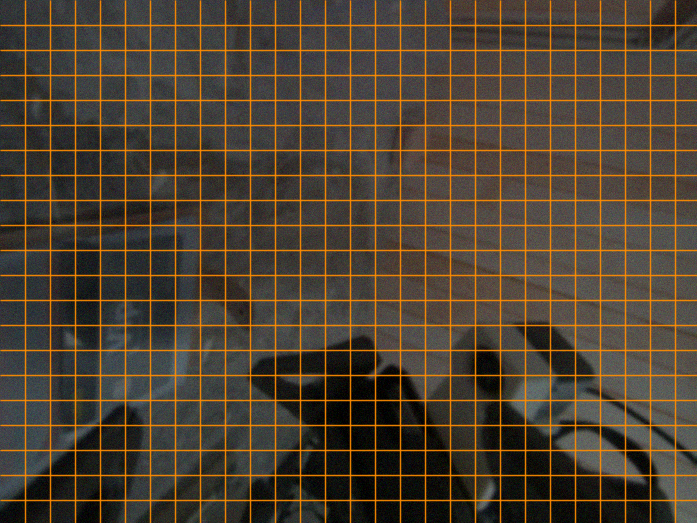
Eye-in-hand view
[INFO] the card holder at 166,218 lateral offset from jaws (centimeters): left 7.8
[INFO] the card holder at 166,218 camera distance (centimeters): 18.9
